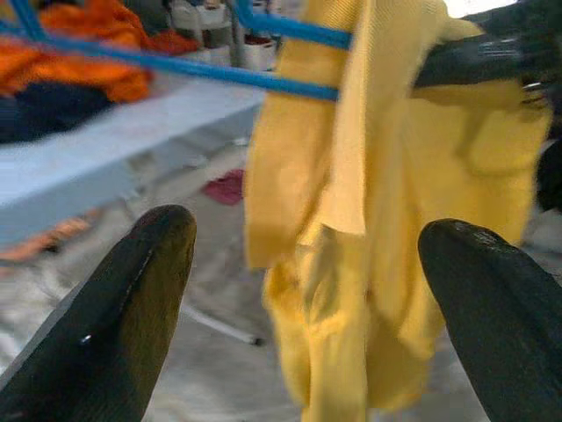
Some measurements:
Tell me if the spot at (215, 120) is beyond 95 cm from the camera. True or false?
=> False.
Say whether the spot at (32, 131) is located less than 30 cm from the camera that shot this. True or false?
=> False.
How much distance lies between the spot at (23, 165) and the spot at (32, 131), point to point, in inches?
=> 2.9 in.
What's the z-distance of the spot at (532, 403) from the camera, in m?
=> 0.064 m.
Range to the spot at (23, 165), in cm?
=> 36.8 cm.
